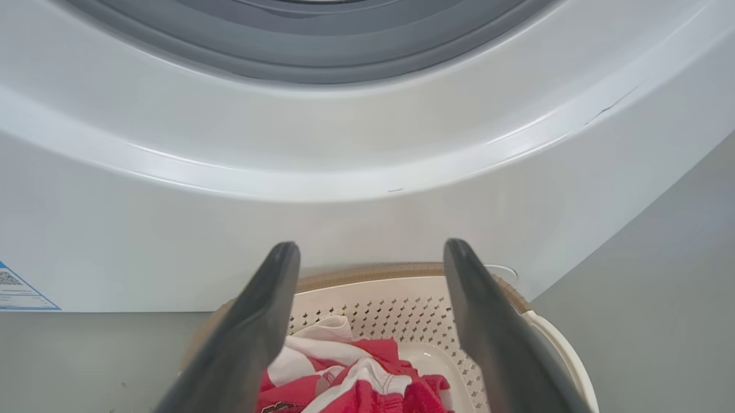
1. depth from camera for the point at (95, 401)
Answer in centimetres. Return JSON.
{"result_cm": 32.6}
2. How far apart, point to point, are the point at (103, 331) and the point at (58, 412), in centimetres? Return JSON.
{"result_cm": 7.3}
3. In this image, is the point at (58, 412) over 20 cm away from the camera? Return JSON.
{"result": true}
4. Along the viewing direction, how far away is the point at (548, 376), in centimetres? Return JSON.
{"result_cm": 6.2}
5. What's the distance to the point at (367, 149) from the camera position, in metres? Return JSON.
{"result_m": 0.226}
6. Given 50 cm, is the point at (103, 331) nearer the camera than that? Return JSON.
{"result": true}
